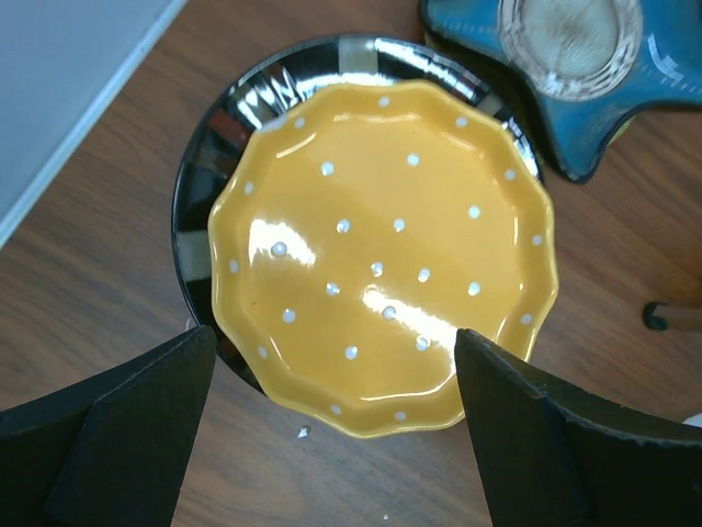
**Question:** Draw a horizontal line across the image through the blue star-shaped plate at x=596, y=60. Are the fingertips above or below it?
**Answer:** below

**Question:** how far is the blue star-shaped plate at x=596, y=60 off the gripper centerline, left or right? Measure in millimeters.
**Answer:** right by 172 millimeters

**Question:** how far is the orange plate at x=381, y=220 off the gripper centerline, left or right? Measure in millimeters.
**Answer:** right by 22 millimeters

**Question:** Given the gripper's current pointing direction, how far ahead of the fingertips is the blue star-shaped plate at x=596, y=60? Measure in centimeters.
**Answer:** approximately 21.6 centimeters

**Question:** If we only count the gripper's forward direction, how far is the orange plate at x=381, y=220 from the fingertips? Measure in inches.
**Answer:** approximately 4.0 inches

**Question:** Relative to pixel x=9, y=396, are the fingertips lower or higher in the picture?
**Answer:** higher

